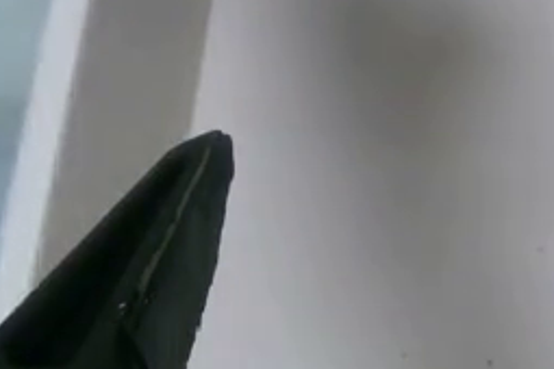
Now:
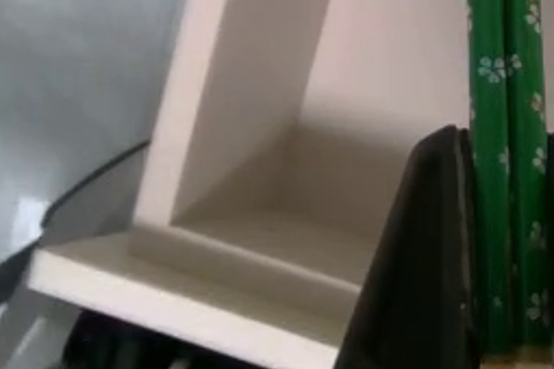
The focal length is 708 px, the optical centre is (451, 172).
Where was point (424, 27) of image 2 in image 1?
[266, 306]
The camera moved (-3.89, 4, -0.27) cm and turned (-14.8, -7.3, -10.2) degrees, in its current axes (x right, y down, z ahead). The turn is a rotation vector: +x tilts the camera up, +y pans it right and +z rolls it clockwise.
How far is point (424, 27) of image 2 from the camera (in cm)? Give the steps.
Same point in image 1: (266, 306)
Lens distortion: small
Corrected for the turn = (266, 306) rotated by (14.8, 7.3, 10.2) degrees = (357, 95)
Shift in y = 95 − 27 = 68 px
Pixels from centre = 95 − 172 = -77 px
Depth = (focal length × move down − pixels from centre × move ahead) ÷ shift = (708 × 4 − (-77) × (-0.27)) ÷ 68 = (2832 − 20.79) ÷ 68 = 2811.21 ÷ 68 = 41.3 cm
